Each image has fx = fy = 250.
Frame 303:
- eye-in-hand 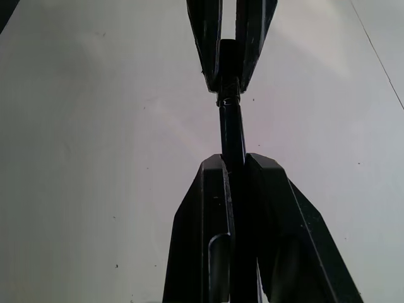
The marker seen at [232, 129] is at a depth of 9.5 cm.
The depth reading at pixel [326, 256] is 5.6 cm.
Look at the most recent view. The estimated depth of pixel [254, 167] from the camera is 7.9 cm.
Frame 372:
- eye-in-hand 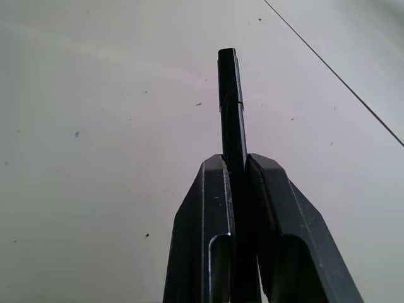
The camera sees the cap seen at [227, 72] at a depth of 10.0 cm.
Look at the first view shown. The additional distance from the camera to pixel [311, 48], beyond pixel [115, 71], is 5.5 cm.
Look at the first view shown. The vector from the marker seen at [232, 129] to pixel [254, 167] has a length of 2.2 cm.
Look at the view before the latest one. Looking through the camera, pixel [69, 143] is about 17.7 cm away.
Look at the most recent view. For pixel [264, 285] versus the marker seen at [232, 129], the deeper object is the marker seen at [232, 129].
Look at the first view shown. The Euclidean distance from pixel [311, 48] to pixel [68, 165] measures 26.9 cm.
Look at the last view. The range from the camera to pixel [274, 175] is 6.9 cm.
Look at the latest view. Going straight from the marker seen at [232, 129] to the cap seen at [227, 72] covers 2.5 cm.
